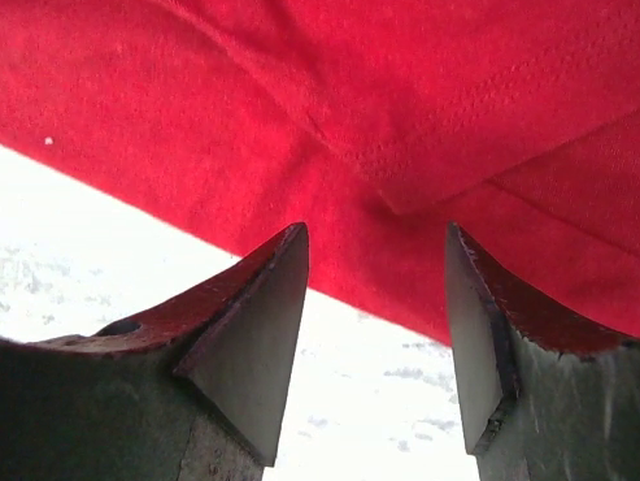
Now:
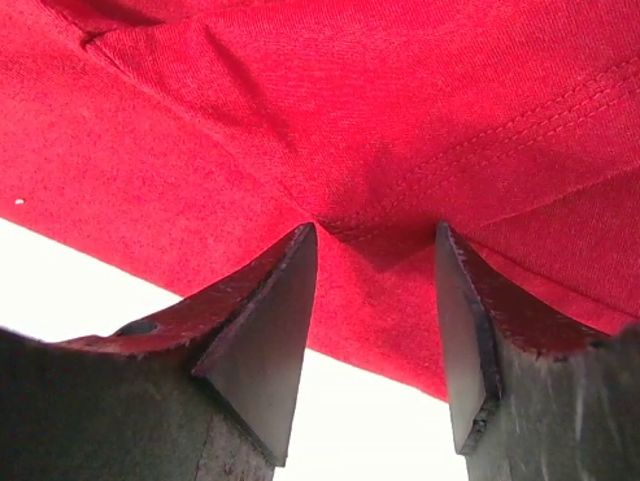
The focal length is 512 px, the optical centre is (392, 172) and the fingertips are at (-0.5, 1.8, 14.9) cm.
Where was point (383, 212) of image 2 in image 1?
[404, 149]
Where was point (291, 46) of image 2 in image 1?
out of view
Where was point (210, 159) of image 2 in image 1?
[238, 96]
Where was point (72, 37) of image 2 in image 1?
out of view
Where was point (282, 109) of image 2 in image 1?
[312, 40]
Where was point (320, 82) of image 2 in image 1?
[350, 13]
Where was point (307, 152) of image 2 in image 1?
[334, 83]
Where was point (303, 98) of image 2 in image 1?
[333, 28]
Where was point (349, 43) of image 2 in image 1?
out of view
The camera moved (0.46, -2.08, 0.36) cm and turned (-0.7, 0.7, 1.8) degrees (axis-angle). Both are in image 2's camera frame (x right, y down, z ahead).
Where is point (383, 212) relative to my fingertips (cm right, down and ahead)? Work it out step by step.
Match in image 1: (404, 149)
Lens distortion: small
Corrected for the turn = (404, 149) rotated by (0.7, -0.7, -1.8) degrees = (397, 142)
Shift in y = 142 - 212 = -70 px
Pixels from centre = 142 - 172 = -30 px
Depth = (focal length * move down - pixels from centre * move ahead) / shift = (512 * (-2.08) - (-30) * 0.36) / (-70) = (-1064.96 - (-10.8)) / (-70) = -1054.16 / (-70) = 15.1 cm
Right of the camera = (x - centre x) * depth / focal length = (383 - 392) * 15.1 / 512 = -0.3 cm
Down from the camera = (y - centre y) * depth / focal length = (212 - 172) * 15.1 / 512 = 1.2 cm
From the fingertips = (right, down, depth) - fingertips = (-0.3, 1.2, 15.1) - (-0.5, 1.8, 14.9) = (0.2, -0.6, 0.2) cm
Between the fingers? maybe
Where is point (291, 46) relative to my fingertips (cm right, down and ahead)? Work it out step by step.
Match in image 1: out of view, so can't triangulate
Depth by eye ~ 13.2 cm
Right of the camera = (x - centre x) * depth / focal length = (291 - 392) * 13.2 / 512 = -2.6 cm
Down from the camera = (y - centre y) * depth / focal length = (46 - 172) * 13.2 / 512 = -3.2 cm
From the fingertips = (right, down, depth) - fingertips = (-2.6, -3.2, 13.2) - (-0.5, 1.8, 14.9) = (-2.1, -5.0, -1.7) cm
Between the fingers? no
